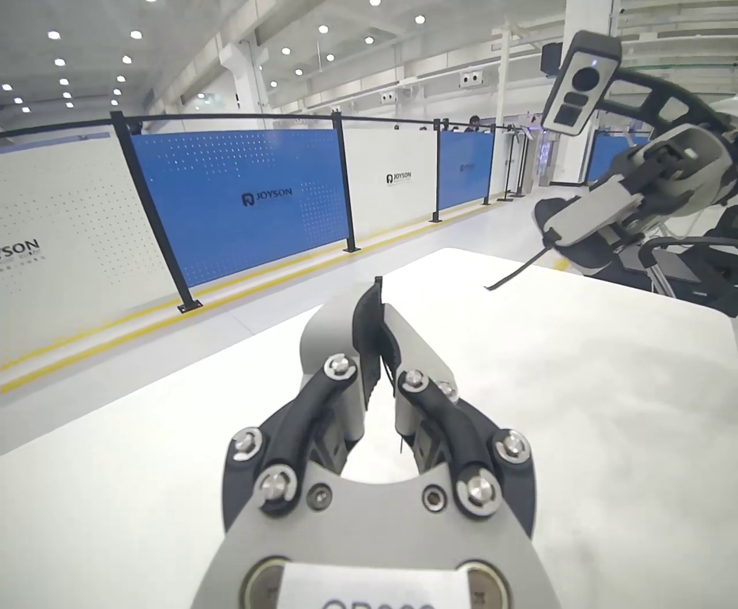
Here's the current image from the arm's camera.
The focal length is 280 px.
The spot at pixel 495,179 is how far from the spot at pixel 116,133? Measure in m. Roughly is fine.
4.3
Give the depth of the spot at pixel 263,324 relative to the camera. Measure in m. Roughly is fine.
1.7
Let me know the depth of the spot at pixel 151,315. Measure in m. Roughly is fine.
1.8
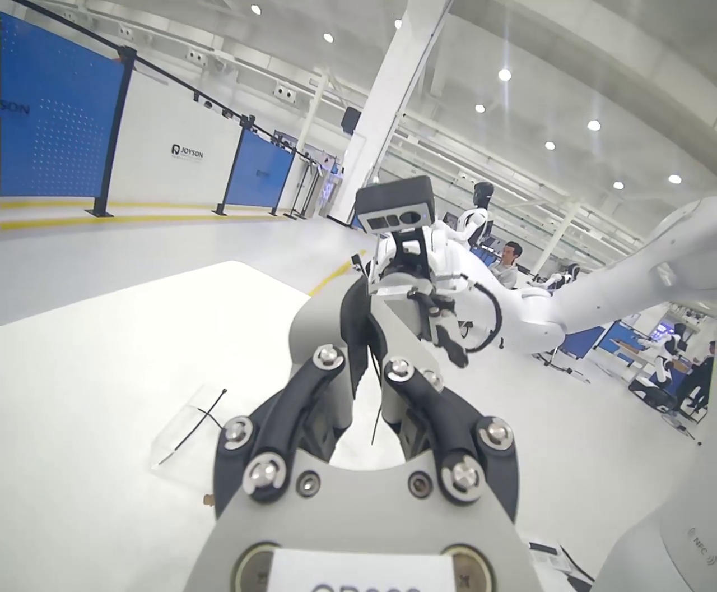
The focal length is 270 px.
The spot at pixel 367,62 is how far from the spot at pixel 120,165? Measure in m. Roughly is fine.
4.1
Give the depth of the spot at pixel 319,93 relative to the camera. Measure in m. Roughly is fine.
4.4
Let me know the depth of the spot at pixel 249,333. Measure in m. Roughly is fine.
0.5
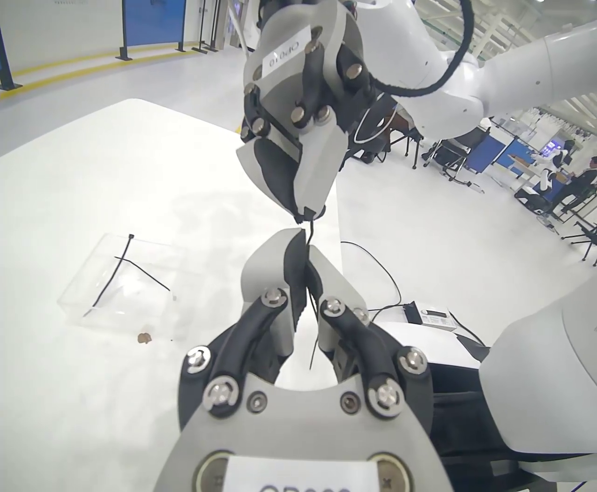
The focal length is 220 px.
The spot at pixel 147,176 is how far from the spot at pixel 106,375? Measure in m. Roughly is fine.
0.3
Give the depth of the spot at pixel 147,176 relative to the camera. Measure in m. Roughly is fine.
0.4
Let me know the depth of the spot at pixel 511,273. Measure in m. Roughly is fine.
2.0
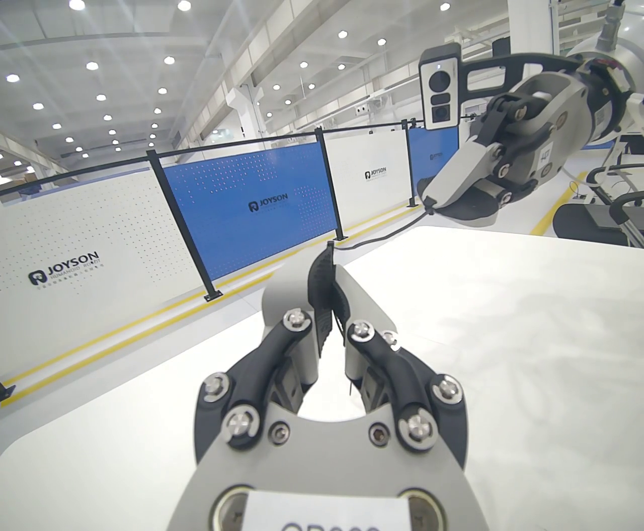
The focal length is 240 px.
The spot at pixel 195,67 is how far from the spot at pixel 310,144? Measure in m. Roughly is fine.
3.9
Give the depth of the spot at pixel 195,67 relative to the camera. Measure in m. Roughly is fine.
4.3
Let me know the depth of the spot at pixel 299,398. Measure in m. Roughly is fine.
0.1
